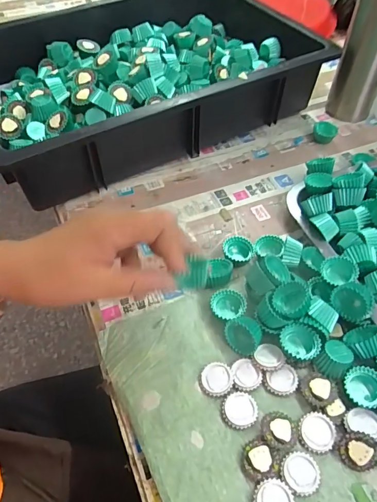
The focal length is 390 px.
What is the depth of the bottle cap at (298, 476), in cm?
28.0
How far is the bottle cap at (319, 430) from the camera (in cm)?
29.6
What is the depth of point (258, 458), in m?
0.284
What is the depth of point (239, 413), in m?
0.307
